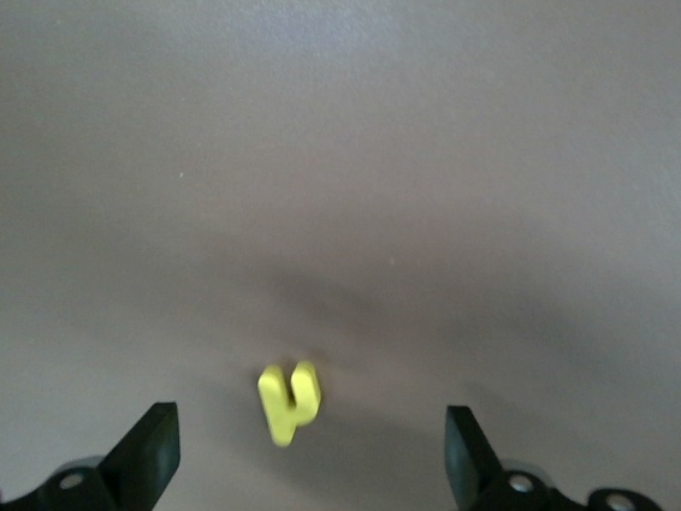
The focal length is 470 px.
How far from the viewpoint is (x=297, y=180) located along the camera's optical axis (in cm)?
18.1

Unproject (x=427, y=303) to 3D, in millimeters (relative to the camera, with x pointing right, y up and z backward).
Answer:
(35, -19, -187)

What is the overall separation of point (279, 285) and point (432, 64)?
10.3cm

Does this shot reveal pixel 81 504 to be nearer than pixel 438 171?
Yes

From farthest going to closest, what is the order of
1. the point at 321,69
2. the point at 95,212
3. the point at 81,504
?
the point at 95,212 → the point at 321,69 → the point at 81,504

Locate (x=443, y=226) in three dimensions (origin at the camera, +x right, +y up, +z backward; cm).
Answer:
(4.0, 1.1, -17.9)

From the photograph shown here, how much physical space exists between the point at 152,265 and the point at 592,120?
0.181m

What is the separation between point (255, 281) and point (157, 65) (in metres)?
0.092

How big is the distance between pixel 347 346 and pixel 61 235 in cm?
13.1

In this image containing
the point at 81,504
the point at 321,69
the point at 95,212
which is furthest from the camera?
the point at 95,212

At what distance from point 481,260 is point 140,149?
142 millimetres

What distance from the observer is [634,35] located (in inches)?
6.10

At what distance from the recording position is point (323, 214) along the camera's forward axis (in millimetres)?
183

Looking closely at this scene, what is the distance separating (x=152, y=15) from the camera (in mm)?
173

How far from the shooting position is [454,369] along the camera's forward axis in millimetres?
192

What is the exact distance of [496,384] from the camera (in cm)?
19.2

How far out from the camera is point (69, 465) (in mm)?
214

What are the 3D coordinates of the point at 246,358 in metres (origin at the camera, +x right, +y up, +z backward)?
(-0.041, -0.045, -0.203)

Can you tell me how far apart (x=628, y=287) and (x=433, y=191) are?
8.3 centimetres

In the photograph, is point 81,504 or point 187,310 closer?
point 81,504

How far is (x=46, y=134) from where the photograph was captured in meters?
0.189

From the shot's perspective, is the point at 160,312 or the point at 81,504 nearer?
the point at 81,504

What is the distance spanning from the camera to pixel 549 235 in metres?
0.174
